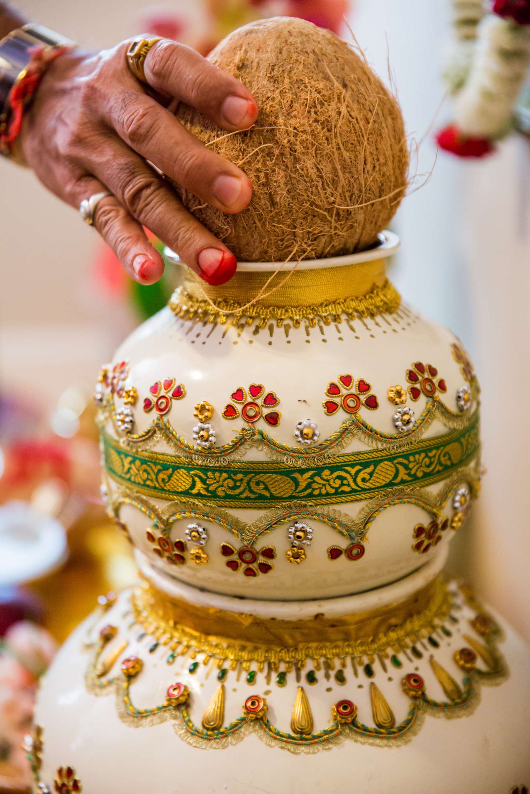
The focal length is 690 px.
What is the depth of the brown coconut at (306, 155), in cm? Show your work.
Edge pixels: (292, 18), (292, 260)
Actual size ~ 17.0 cm
Size in pixels = 260 - 18 = 242 px
Distance = focal length * actual size / size in pixels = 690 * 17.0 / 242 = 48.5 cm
